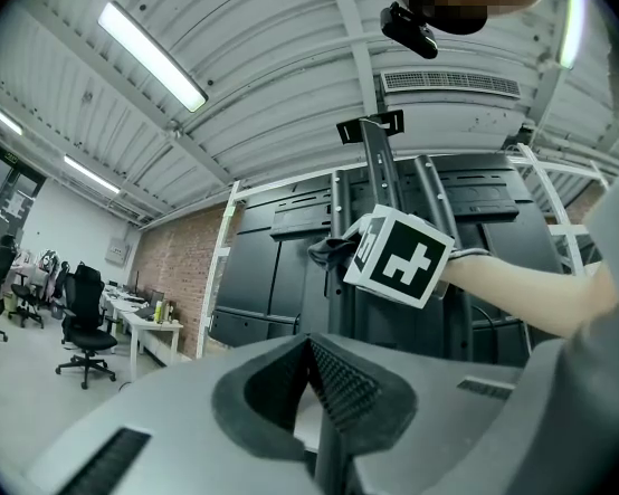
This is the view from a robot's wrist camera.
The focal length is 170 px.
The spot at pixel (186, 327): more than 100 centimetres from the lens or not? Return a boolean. True
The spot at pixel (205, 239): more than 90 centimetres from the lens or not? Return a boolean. True
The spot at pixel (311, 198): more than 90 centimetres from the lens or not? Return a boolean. False
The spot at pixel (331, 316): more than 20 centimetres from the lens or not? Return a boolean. True
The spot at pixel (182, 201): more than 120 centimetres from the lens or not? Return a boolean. True
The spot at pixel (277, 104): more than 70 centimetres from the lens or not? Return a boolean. True
